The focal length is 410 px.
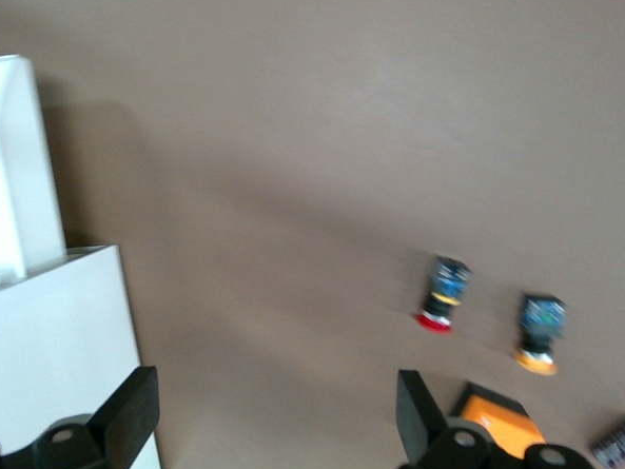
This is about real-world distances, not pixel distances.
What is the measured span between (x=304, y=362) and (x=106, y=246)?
279 mm

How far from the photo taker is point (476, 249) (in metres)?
0.45

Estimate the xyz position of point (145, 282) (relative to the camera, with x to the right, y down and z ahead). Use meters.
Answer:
(-0.209, 0.061, 0.508)

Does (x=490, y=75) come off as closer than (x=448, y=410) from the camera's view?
Yes

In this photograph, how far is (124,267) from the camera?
19.91 inches

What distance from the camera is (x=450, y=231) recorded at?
0.45m

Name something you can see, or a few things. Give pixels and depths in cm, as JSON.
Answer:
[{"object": "orange box", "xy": [501, 421], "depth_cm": 43.3}]

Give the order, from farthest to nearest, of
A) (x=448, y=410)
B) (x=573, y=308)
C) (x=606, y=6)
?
(x=448, y=410) > (x=573, y=308) > (x=606, y=6)

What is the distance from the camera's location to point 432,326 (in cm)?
44.9

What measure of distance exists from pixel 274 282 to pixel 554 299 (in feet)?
1.03

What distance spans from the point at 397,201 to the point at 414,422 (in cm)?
34.6

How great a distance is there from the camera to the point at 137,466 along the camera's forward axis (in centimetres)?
51.6

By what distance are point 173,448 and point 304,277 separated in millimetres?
316

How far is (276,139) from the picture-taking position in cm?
45.0

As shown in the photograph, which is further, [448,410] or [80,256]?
[448,410]

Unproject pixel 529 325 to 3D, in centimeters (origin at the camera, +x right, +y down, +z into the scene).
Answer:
(23.6, 9.9, 44.4)

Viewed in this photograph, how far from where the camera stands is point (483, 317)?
469 mm

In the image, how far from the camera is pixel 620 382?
0.47 meters
